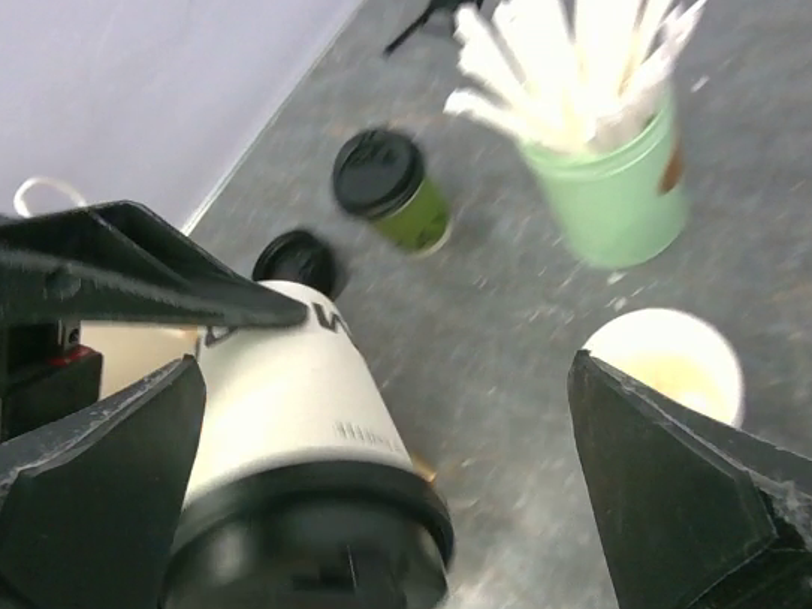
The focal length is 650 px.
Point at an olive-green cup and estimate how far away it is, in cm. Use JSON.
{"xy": [388, 195], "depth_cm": 54.5}
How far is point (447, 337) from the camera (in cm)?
59.9
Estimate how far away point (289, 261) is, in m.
0.693
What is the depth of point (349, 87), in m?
0.805
